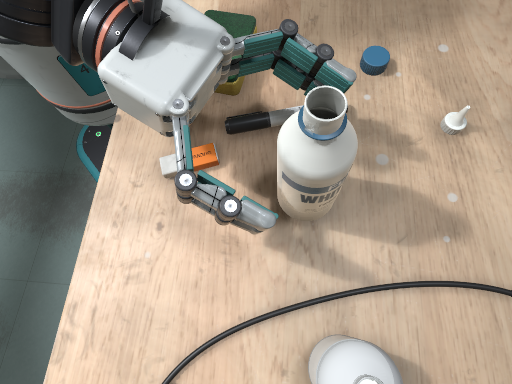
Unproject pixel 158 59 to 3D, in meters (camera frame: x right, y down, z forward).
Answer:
(-0.067, -0.092, 0.229)

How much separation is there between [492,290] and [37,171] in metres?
1.572

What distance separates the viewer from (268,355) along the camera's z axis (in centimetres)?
29.2

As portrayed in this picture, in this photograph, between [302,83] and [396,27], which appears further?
[396,27]

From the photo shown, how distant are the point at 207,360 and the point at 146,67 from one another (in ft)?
0.807

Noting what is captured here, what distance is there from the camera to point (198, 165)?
1.148 ft

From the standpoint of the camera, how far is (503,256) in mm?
309

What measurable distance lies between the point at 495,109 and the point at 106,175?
0.434 metres

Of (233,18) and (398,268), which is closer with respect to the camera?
(398,268)

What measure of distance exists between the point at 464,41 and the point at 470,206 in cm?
21.2

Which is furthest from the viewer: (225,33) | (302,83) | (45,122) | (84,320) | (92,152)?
(45,122)

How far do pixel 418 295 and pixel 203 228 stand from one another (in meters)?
0.212

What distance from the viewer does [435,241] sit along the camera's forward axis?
318 mm

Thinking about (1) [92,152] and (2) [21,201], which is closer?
(1) [92,152]

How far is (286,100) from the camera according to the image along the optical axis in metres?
0.386

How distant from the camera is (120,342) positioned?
0.304 m

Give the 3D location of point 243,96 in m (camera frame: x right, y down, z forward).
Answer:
(-0.015, -0.113, 0.391)

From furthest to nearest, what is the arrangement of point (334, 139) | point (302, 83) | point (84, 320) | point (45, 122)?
point (45, 122) → point (84, 320) → point (302, 83) → point (334, 139)

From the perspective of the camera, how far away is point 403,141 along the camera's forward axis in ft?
1.173

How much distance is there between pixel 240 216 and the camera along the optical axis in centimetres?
22.4

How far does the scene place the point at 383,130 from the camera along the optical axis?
36.4cm

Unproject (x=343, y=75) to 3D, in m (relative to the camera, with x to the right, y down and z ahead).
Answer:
(0.068, -0.091, 0.259)

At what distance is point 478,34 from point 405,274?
0.312 m
